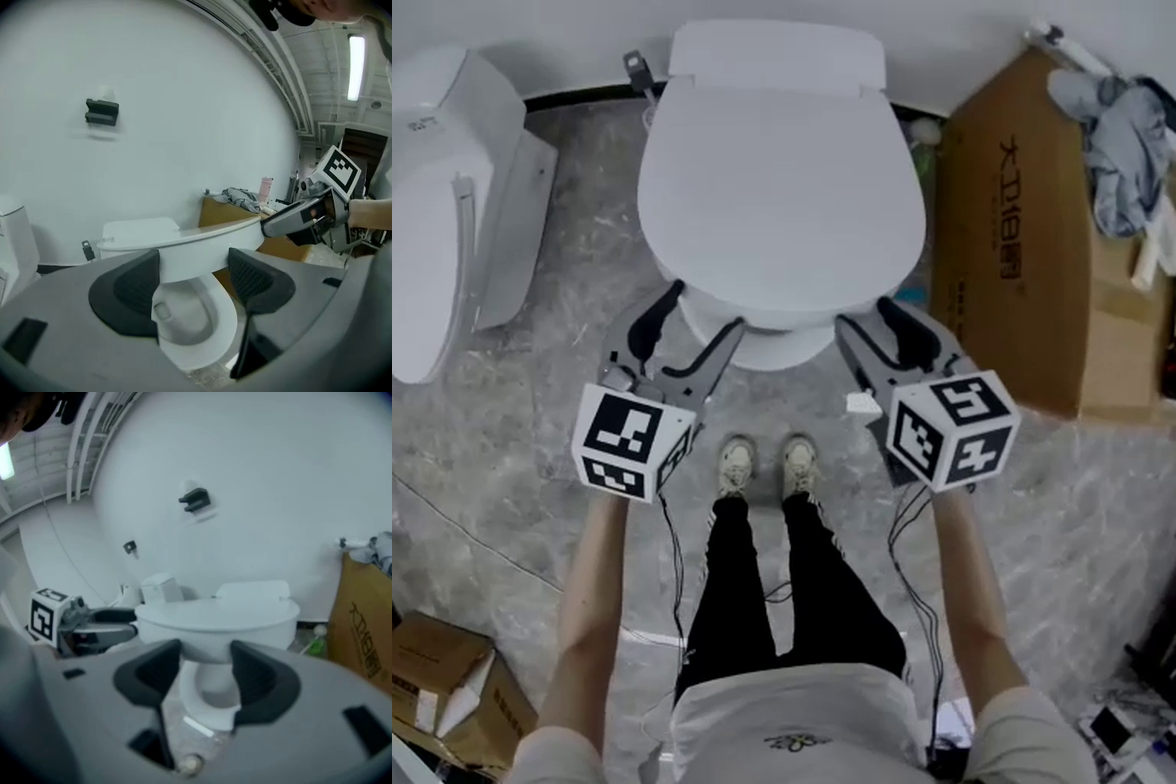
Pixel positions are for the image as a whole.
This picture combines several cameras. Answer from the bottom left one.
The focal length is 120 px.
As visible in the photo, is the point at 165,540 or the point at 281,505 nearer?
the point at 281,505

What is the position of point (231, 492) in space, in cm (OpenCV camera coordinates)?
(19.4, -55.0, 51.8)

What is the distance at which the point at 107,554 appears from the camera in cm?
199.9

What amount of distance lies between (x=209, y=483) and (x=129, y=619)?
0.805 m

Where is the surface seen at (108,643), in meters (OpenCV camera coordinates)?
(-0.127, 0.080, 0.137)

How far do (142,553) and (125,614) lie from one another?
1.370 m

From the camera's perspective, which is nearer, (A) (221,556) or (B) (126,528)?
(A) (221,556)

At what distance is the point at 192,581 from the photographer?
1109 millimetres

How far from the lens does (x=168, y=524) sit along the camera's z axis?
902mm

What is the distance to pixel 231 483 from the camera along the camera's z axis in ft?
1.603

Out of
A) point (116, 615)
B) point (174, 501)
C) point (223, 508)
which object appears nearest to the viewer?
point (116, 615)

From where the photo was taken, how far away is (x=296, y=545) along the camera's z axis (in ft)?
1.545

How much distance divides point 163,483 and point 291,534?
0.976 meters

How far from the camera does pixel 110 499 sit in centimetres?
121.7

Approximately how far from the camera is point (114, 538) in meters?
1.695

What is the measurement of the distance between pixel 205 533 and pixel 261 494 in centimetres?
43.4

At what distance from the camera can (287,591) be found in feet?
1.506
